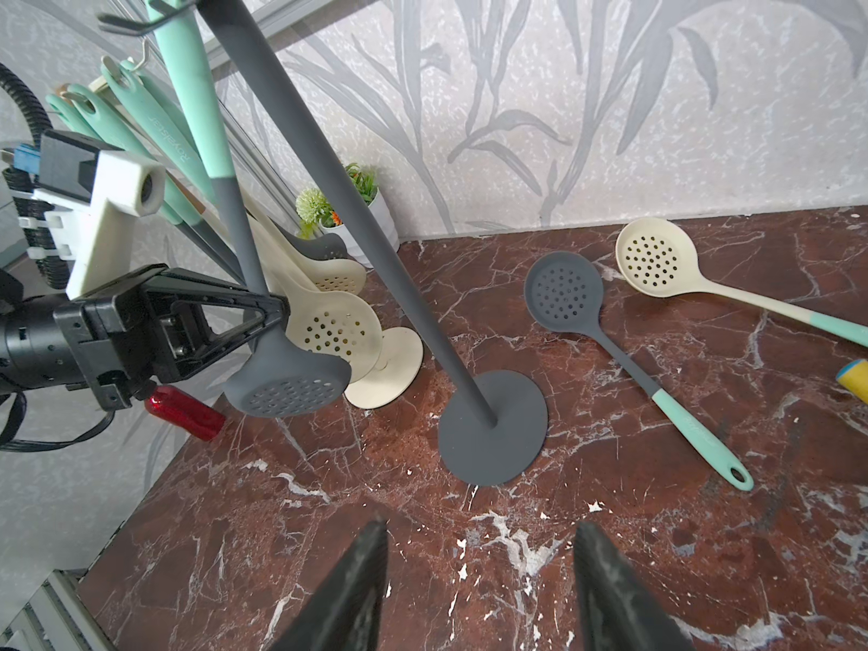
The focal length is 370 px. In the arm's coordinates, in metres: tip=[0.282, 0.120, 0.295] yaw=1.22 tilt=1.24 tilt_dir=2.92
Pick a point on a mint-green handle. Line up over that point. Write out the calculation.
Mint-green handle: at (700, 437)
Going straight down, the gripper lands at: (611, 645)
Offset right in the picture ≈ 0.116 m
Offset up in the picture ≈ 0.138 m
Picture right, in the arm's axes = (cos(yaw), sin(yaw)) = (cos(1.22), sin(1.22)) = (0.344, 0.939)
Picture up, in the arm's axes = (-sin(yaw), cos(yaw)) = (-0.939, 0.344)
Move = offset right × picture right + offset up × picture up = 0.116 × (0.344, 0.939) + 0.138 × (-0.939, 0.344) = (-0.090, 0.156) m
Target = tip + move = (0.282, 0.120) + (-0.090, 0.156) = (0.192, 0.276) m
Length of the move = √((-0.090)² + 0.156²) = 0.180 m
Already lined up (within 0.02 m)? 0.180 ≥ 0.02, so no
